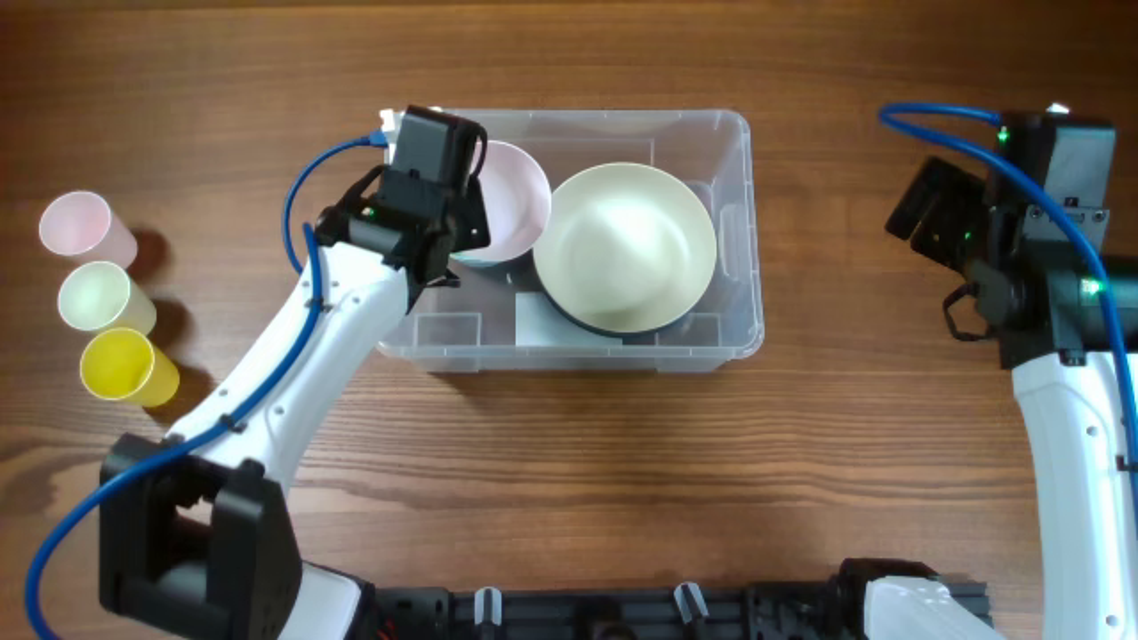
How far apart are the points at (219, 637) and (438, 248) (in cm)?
28.3
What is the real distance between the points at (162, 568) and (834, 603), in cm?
54.3
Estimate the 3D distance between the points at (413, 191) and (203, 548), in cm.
28.5
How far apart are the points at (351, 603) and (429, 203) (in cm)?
33.7
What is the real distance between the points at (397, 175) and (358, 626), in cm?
38.4
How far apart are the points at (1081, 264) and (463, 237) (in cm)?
48.3
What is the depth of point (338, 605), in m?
0.653
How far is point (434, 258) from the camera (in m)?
0.583
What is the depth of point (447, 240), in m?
0.602
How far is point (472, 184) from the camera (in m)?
0.730
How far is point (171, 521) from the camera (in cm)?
47.2
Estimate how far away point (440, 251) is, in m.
0.591
